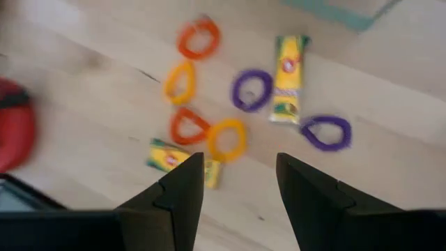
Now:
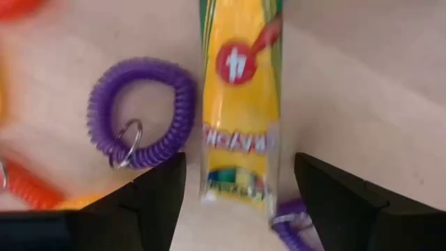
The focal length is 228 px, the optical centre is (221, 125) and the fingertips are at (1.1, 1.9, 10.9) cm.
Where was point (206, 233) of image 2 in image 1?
[272, 138]
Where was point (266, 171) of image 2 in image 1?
[297, 104]
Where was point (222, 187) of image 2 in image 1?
[278, 112]
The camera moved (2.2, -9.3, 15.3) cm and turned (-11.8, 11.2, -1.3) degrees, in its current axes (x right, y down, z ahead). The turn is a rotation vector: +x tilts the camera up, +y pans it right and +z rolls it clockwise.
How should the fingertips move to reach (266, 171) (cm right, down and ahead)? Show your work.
Same point in image 1: (297, 104)
Lens distortion: small
Corrected for the turn = (297, 104) rotated by (11.8, -11.2, 1.3) degrees = (253, 58)
Parallax in y = 58 - 171 = -113 px
Pixels from centre = 58 - 125 = -67 px
Depth = (focal length * move down - pixels from centre * move ahead) / parallax = (228 * (-9.3) - (-67) * 15.3) / (-113) = (-2120.4 - (-1025.1)) / (-113) = -1095.3 / (-113) = 9.7 cm
Right of the camera = (x - centre x) * depth / focal length = (266 - 221) * 9.7 / 228 = 1.9 cm
Down from the camera = (y - centre y) * depth / focal length = (171 - 125) * 9.7 / 228 = 2.0 cm
From the fingertips = (right, down, depth) - fingertips = (1.9, 2.0, 9.7) - (1.1, 1.9, 10.9) = (0.8, 0.1, -1.2) cm
Is that point where the fingertips would close? yes
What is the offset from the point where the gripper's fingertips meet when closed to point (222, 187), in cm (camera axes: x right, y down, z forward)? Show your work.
Same point in image 1: (278, 112)
Lens distortion: small
Corrected for the turn = (278, 112) rotated by (11.8, -11.2, 1.3) degrees = (234, 65)
Parallax in y = 65 - 187 = -122 px
Pixels from centre = 65 - 125 = -60 px
Depth = (focal length * move down - pixels from centre * move ahead) / parallax = (228 * (-9.3) - (-60) * 15.3) / (-122) = (-2120.4 - (-918)) / (-122) = -1202.4 / (-122) = 9.9 cm
Right of the camera = (x - centre x) * depth / focal length = (222 - 221) * 9.9 / 228 = 0.0 cm
Down from the camera = (y - centre y) * depth / focal length = (187 - 125) * 9.9 / 228 = 2.7 cm
From the fingertips = (right, down, depth) - fingertips = (0.0, 2.7, 9.9) - (1.1, 1.9, 10.9) = (-1.1, 0.8, -1.0) cm
Is that point where the fingertips would close? yes
